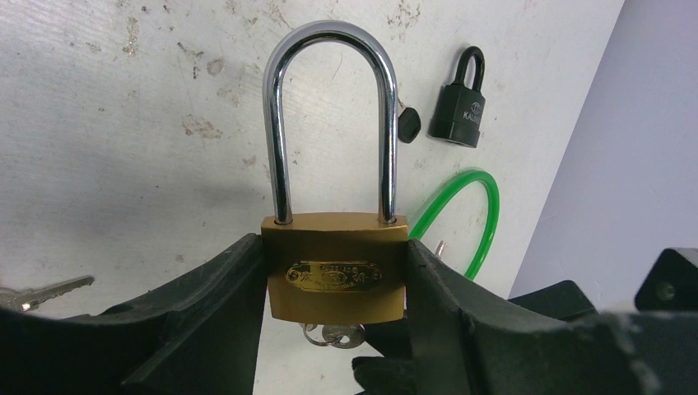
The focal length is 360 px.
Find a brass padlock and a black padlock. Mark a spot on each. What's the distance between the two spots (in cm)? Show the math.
Brass padlock: at (332, 251), depth ≈ 13.4 cm
Black padlock: at (461, 100), depth ≈ 30.9 cm
Difference across the image ≈ 14.9 cm
Depth difference = 30.9 − 13.4 = 17.5 cm
Straight-line distance = √(difference across the image² + depth difference²) = √(14.9² + 17.5²) = 23.0 cm
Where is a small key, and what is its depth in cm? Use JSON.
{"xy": [20, 300], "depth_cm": 15.4}
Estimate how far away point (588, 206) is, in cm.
64.9
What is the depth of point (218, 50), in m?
0.180
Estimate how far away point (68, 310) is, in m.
0.170
